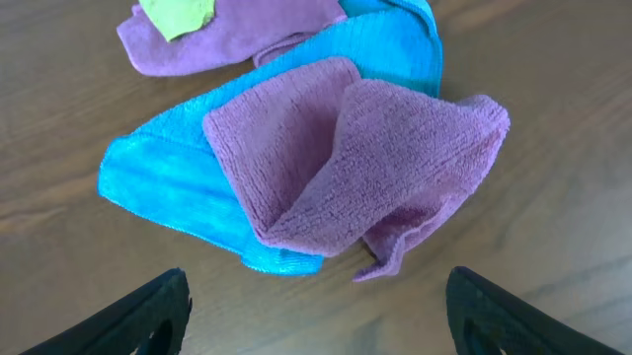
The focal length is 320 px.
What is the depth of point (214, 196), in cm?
25.0
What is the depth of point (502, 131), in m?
0.191
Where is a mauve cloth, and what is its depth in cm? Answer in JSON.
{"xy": [356, 158], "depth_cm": 17.4}
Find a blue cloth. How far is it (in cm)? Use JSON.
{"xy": [163, 180], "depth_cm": 25.5}
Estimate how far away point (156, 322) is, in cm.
7.7
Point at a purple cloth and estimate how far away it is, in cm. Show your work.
Position in the image: (255, 29)
Edges: (122, 42), (320, 30)
Apparent size = sqrt((320 - 122)**2 + (42 - 30)**2) = 198 px
Real size ~ 17.3 cm
Depth = focal length * real size / apparent size = 320 * 17.3 / 198 = 28.0 cm
